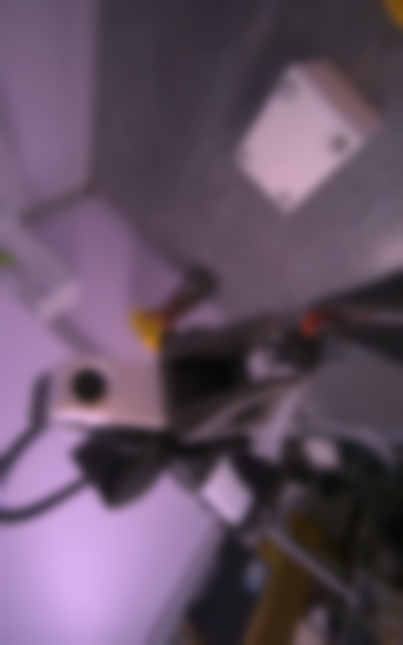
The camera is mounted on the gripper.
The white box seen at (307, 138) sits 267 millimetres from the camera.
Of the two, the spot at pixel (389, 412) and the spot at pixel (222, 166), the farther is the spot at pixel (389, 412).
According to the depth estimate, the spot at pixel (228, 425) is 144 millimetres from the camera.
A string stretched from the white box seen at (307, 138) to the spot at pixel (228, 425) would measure 325 millimetres.
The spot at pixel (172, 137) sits 477 millimetres from the camera.
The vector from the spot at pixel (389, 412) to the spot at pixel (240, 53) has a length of 839 millimetres.
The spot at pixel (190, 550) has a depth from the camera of 608 millimetres.
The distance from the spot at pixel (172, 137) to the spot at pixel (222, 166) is 123 millimetres.
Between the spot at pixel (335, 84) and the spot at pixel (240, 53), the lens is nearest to the spot at pixel (335, 84).
